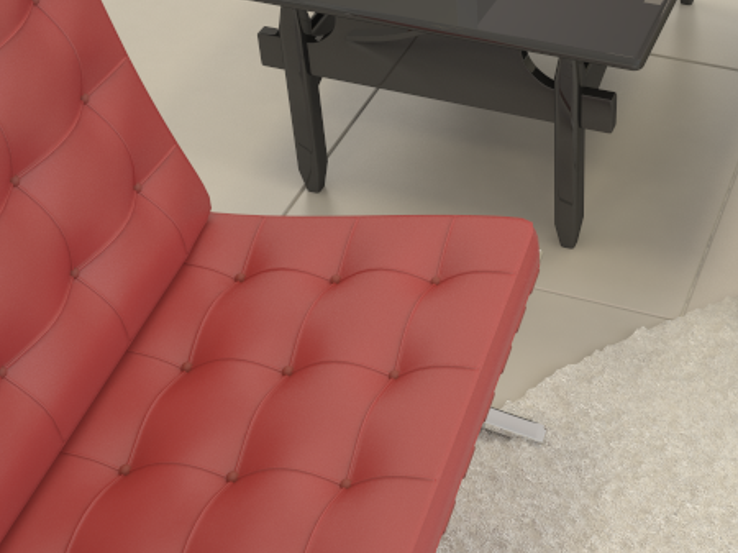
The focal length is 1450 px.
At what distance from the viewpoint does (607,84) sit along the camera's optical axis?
2.70 m

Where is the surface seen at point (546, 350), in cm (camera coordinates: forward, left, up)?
(220, -27, -11)

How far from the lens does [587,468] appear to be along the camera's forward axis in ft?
6.62

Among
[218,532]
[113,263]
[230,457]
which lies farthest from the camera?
[113,263]

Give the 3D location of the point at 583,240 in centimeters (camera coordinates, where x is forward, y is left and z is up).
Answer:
(238, -35, 6)

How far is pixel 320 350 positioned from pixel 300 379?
0.16 ft

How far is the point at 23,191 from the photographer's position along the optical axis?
168cm

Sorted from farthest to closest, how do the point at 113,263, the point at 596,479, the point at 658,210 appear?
the point at 658,210 > the point at 596,479 > the point at 113,263

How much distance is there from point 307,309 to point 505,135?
92 centimetres

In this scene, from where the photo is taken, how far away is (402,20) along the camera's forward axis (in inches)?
84.6

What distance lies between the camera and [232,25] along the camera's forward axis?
295 cm

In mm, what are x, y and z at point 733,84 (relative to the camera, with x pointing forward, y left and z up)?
(2665, -686, 359)

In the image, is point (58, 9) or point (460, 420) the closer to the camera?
point (460, 420)

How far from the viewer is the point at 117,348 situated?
178 cm

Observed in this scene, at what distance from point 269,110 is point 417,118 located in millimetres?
278

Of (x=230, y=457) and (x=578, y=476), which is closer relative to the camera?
(x=230, y=457)

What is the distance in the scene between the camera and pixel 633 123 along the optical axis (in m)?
2.60

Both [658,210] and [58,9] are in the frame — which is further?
[658,210]

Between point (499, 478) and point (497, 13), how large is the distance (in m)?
0.68

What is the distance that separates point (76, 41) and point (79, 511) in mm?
538

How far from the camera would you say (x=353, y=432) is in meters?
1.61

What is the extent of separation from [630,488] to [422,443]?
0.52 m

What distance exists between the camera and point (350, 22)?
2.25 metres
